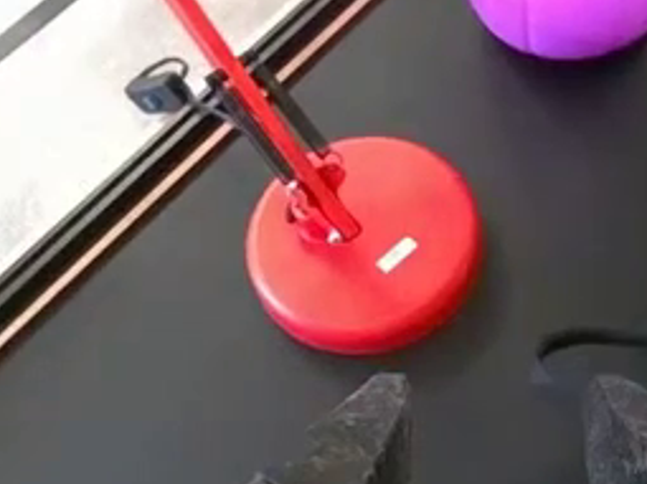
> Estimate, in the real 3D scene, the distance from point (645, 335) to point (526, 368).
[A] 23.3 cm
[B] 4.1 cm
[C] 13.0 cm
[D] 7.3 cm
[D]
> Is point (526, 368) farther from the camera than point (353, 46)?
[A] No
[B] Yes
[A]
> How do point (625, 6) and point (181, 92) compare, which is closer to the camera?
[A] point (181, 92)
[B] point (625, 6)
[B]
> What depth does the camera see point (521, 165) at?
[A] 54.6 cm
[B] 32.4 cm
[A]
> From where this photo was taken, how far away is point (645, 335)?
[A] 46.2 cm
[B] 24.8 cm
[A]
